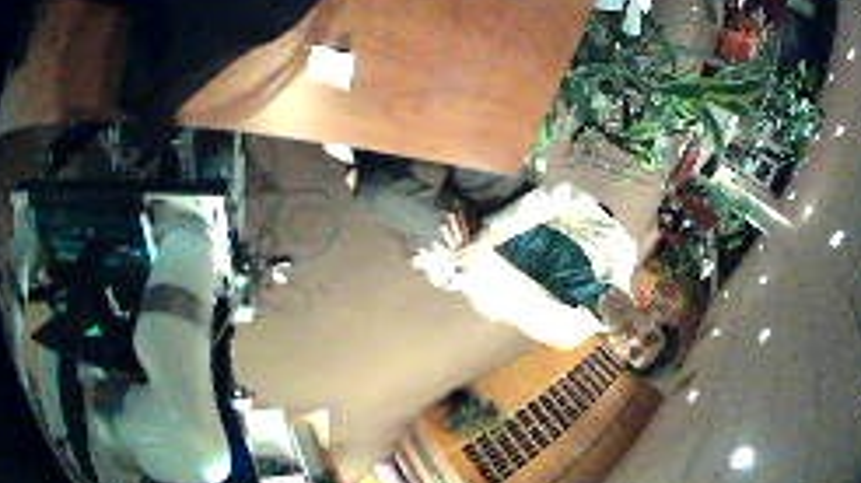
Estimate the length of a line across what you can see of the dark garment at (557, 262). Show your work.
Real span ≈ 15.7 cm
Opposite edges: (542, 282), (572, 243)
Span in the image = √((572 − 542)² + (282 − 243)²) = 49 px
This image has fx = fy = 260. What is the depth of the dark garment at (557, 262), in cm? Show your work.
Depth = focal length × real span ÷ span in the image = 260 × 15.7 ÷ 49 = 83.3 cm
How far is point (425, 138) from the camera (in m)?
0.355
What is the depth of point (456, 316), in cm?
231.4
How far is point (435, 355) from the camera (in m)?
2.546
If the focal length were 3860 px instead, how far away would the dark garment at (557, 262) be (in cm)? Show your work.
Depth = focal length × real span ÷ span in the image = 3860 × 15.7 ÷ 49 = 1236.8 cm
